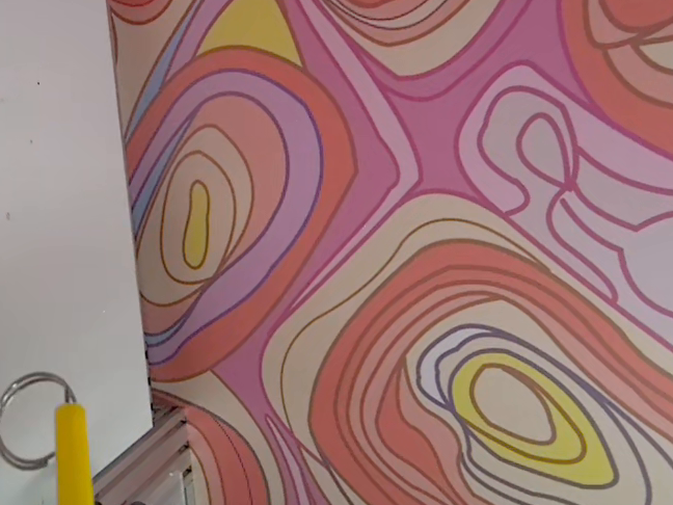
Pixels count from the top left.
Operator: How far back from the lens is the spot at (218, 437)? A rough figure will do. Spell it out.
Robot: Eighty-four centimetres.
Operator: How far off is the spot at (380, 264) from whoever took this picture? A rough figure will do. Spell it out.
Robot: Seventy-six centimetres.
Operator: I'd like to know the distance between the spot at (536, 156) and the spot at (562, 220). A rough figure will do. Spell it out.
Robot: Six centimetres.
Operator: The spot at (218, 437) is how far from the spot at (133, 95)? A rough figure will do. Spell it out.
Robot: Thirty-nine centimetres.
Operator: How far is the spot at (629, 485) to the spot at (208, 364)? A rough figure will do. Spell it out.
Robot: Forty centimetres.
